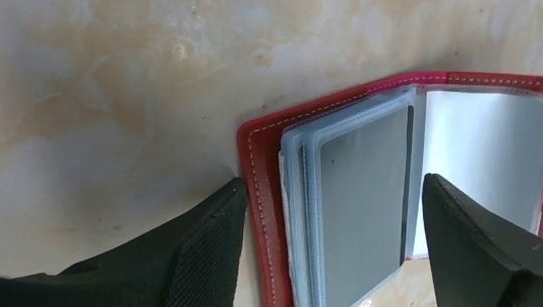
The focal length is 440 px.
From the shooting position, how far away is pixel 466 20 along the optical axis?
0.646ft

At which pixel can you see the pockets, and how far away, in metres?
(360,209), 0.176 metres

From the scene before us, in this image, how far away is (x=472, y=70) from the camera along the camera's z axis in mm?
213

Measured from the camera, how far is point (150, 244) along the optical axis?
9.3 centimetres

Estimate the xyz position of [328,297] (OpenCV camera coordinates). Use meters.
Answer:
(0.025, 0.061, 0.186)

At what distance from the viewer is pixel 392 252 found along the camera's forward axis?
0.20m

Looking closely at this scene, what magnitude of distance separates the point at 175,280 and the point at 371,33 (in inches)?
4.79

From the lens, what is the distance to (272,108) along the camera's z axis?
153 mm

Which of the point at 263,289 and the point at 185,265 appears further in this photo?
the point at 263,289

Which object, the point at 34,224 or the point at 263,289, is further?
the point at 263,289

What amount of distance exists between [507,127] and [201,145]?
0.13 meters

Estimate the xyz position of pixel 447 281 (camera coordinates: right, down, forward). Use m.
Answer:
(0.046, 0.034, 0.111)

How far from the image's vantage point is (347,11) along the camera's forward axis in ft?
0.51

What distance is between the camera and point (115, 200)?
13.4 centimetres

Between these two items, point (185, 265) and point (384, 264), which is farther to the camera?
point (384, 264)

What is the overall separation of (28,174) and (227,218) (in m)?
0.05

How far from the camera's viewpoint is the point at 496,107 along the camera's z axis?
17.3 cm

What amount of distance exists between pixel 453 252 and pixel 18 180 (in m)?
0.11
